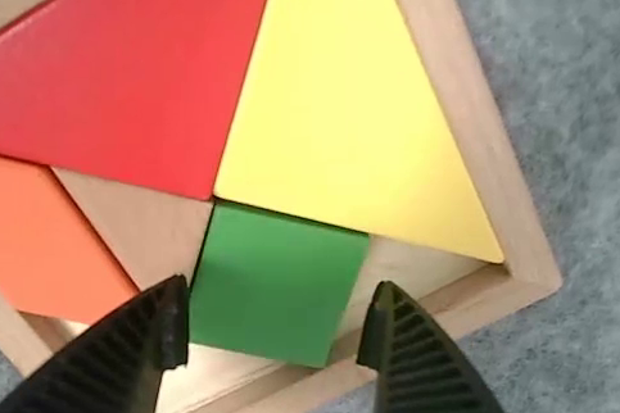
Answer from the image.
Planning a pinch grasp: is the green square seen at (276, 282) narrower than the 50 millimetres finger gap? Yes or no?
Yes.
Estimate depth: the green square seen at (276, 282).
Around 13.7 centimetres.
